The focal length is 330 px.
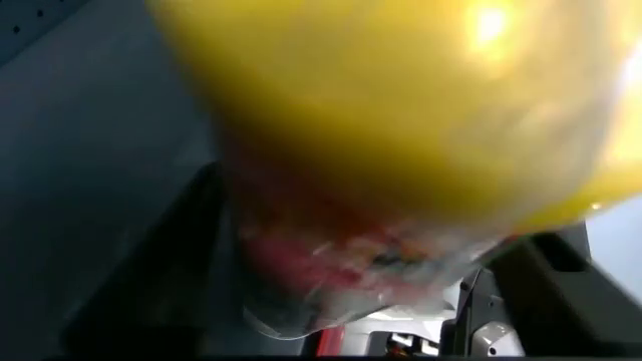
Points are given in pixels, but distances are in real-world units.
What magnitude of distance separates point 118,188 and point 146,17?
0.611 ft

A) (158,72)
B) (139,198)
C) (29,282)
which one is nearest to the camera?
(29,282)

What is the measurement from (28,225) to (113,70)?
0.454 feet

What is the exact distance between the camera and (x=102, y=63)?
0.272 meters

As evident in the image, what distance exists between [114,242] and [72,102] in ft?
0.396

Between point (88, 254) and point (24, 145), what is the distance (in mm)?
95

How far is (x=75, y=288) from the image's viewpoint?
190 millimetres

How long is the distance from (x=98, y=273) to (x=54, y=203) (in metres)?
0.058

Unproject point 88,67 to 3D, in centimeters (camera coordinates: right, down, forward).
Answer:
(-18.8, -9.8, 26.6)

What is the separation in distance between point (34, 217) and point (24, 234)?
1.1 cm

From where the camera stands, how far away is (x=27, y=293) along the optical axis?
0.184 metres

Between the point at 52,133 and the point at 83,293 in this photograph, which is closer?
the point at 83,293

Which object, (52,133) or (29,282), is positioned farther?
(52,133)

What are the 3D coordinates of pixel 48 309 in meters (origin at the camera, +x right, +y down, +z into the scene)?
(-0.151, 0.068, 0.183)

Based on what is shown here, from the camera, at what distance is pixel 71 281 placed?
192 millimetres

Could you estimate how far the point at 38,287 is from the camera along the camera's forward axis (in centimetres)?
18.7

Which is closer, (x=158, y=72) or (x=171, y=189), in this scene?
(x=171, y=189)

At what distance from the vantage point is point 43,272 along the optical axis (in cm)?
19.1

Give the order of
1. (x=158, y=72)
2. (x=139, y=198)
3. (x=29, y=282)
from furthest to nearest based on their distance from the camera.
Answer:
(x=158, y=72)
(x=139, y=198)
(x=29, y=282)

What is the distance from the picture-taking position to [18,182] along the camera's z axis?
0.213 m

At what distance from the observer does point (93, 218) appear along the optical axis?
0.694 feet

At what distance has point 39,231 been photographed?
0.201 metres

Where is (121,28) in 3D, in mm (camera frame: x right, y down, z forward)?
(-181, -145, 299)
